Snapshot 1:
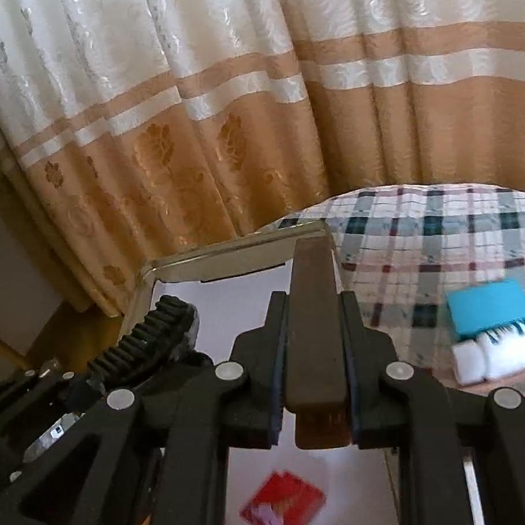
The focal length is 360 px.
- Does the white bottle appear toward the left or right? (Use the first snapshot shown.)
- right
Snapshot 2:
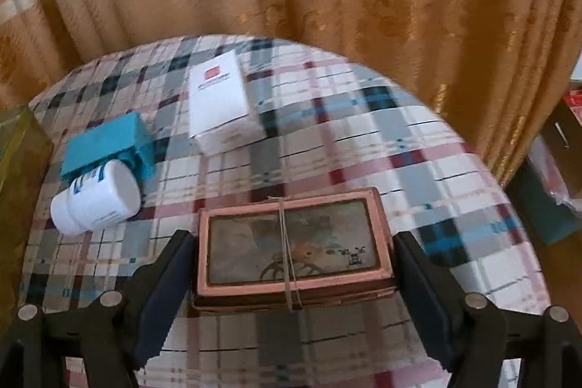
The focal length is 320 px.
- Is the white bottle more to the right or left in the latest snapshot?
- left
